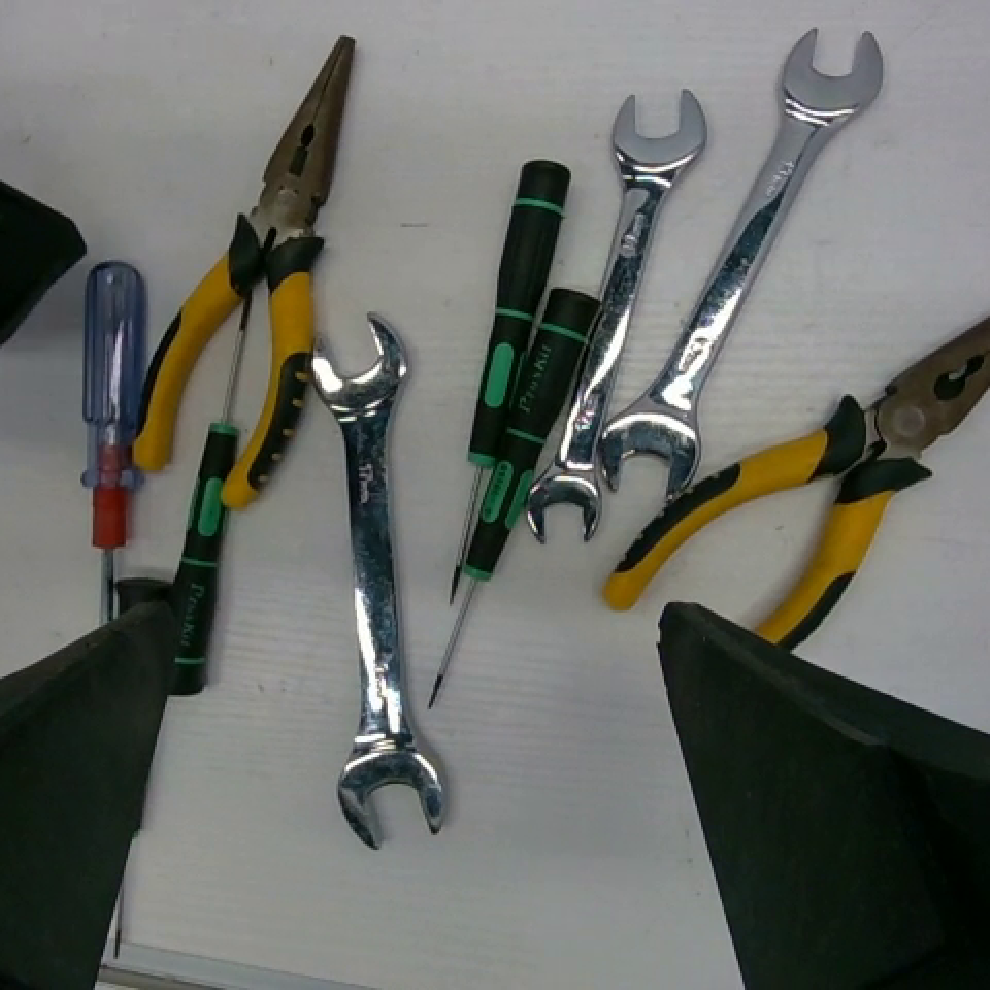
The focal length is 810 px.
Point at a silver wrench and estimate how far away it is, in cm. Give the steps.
Position in the image: (648, 163)
Opposite edges: (555, 502), (658, 139)
Size in pixels = √((658 - 555)² + (502 - 139)²) = 377 px
Real size ≈ 12.1 cm
Distance = focal length · real size / size in pixels = 810 · 12.1 / 377 = 26.0 cm
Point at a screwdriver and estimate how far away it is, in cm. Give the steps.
Position in the image: (543, 184)
Opposite edges: (450, 601), (548, 162)
Size in pixels = √((548 - 450)² + (601 - 162)²) = 450 px
Real size ≈ 14.5 cm
Distance = focal length · real size / size in pixels = 810 · 14.5 / 450 = 26.1 cm
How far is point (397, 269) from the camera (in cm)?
27.9
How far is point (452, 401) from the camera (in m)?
0.276
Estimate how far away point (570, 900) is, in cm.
27.2
